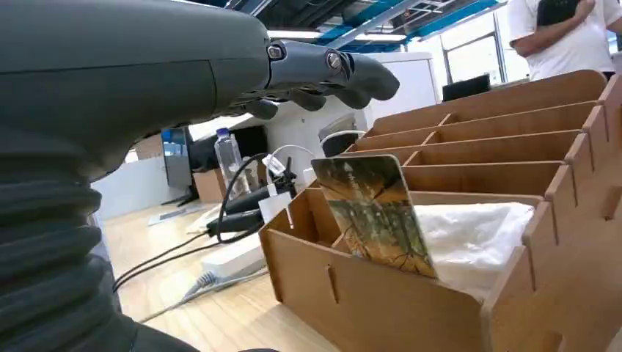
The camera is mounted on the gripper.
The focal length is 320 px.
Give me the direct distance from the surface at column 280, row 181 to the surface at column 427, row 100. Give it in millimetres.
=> Approximately 312 mm.
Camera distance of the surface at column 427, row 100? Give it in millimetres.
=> Approximately 568 mm.
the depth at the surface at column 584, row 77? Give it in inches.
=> Approximately 6.8 in.
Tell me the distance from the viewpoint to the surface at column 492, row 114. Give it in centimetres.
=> Approximately 21.8 cm.
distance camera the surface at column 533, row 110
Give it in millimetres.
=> Approximately 179 mm.
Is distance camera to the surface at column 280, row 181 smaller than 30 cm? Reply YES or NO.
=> NO.
